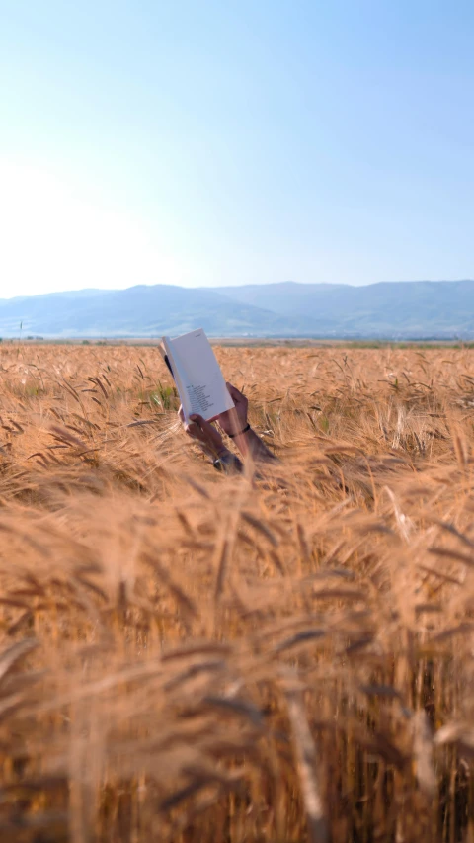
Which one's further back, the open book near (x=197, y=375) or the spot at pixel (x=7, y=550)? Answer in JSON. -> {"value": "open book near (x=197, y=375)"}
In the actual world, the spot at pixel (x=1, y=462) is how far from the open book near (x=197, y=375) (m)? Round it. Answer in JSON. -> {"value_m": 0.5}
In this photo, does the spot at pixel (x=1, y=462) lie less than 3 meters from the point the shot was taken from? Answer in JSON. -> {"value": true}
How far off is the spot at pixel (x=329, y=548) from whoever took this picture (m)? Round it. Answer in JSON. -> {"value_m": 1.5}
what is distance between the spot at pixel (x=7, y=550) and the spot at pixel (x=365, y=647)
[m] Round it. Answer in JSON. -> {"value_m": 0.5}
